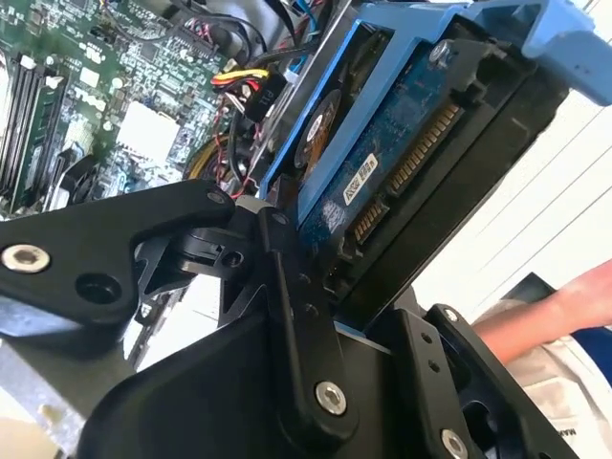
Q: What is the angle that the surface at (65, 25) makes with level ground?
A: Around 3°.
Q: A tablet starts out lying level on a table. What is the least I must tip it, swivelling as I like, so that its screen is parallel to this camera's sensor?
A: Around 33°.
